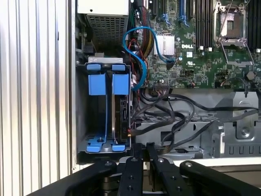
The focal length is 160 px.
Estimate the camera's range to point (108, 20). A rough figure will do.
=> 21 centimeters
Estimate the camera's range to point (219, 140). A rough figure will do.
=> 22 centimeters
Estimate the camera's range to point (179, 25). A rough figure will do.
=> 35 centimeters
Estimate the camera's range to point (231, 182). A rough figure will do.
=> 8 centimeters
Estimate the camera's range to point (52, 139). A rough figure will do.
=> 35 centimeters
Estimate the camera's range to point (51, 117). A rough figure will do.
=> 35 centimeters
